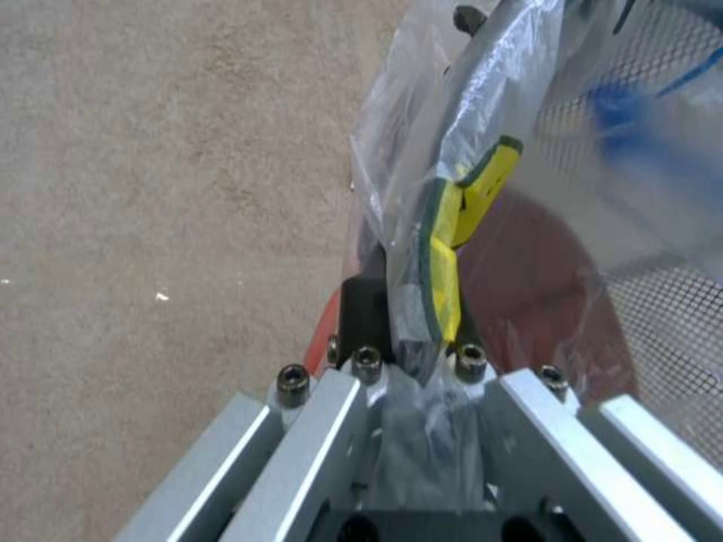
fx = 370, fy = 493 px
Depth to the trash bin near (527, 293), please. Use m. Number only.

0.219

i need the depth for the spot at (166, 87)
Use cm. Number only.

50.2

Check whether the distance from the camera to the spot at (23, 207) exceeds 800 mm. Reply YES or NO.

NO.

